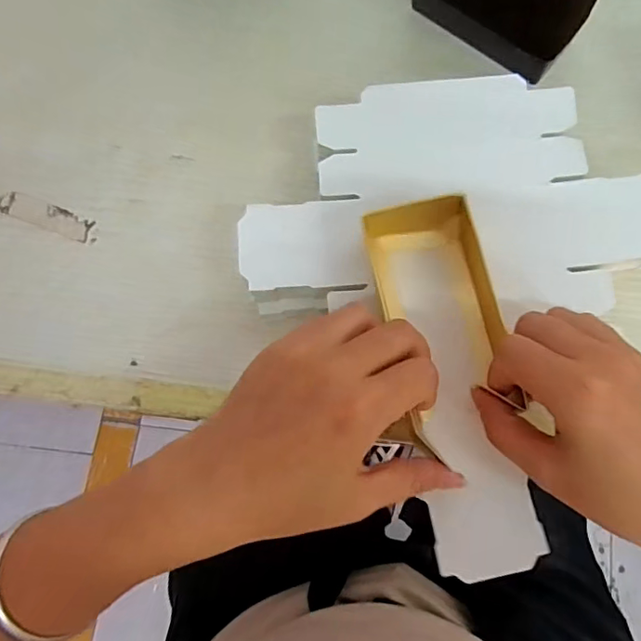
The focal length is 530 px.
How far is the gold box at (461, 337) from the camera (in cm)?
26.8
